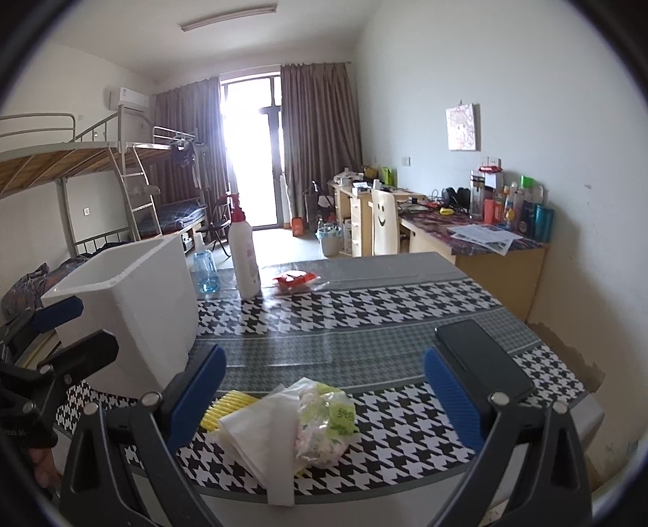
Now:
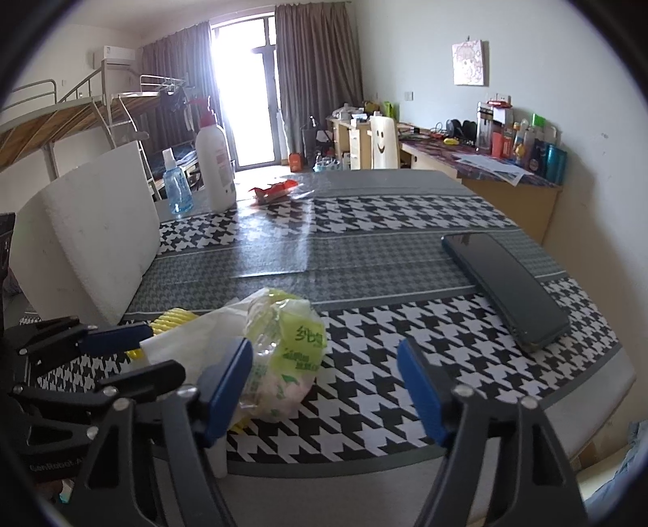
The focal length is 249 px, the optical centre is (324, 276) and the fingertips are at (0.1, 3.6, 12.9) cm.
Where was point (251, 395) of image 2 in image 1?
[314, 452]
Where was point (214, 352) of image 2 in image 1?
[278, 426]
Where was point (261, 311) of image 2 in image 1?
[313, 399]
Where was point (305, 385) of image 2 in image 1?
[345, 444]
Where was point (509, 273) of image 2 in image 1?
[486, 355]
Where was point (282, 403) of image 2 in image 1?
[333, 456]
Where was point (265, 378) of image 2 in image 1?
[323, 441]
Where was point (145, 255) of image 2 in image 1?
[189, 337]
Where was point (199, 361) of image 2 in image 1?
[267, 432]
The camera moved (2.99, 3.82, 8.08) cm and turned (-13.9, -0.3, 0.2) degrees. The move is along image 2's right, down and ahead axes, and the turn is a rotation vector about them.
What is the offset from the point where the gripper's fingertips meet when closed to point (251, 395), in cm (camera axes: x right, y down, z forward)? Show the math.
In image 1: (314, 452)
Lens distortion: too large to triangulate
Estimated depth ≈ 11.1 cm
Right of the camera ≈ -3.7 cm
Down from the camera ≈ 6.0 cm
From the fingertips = (right, down, depth) - fingertips = (-3.7, 6.0, 11.1) - (0.1, 3.6, 12.9) = (-3.8, 2.4, -1.8) cm
Between the fingers? maybe
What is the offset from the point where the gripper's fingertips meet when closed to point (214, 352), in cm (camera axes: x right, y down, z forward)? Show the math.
In image 1: (278, 426)
Lens distortion: large, but it has little effect on this depth
Corrected for the turn = (278, 426) rotated by (13.9, 0.3, -0.2) degrees = (284, 353)
Disparity in x = 284 - 214 = 70 px
Pixels from centre = 284 - 324 = -40 px
Depth = (focal length * move right - pixels from centre * move ahead) / disparity = (249 * 2.99 - (-40) * 8.08) / 70 = (744.51 - (-323.2)) / 70 = 1067.71 / 70 = 15.3 cm
Right of the camera ≈ -7.5 cm
Down from the camera ≈ 5.2 cm
From the fingertips = (right, down, depth) - fingertips = (-7.5, 5.2, 15.3) - (0.1, 3.6, 12.9) = (-7.6, 1.6, 2.4) cm
Between the fingers? no
